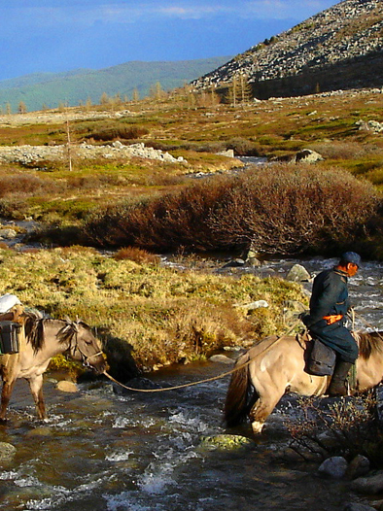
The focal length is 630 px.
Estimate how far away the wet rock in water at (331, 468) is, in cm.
703.1
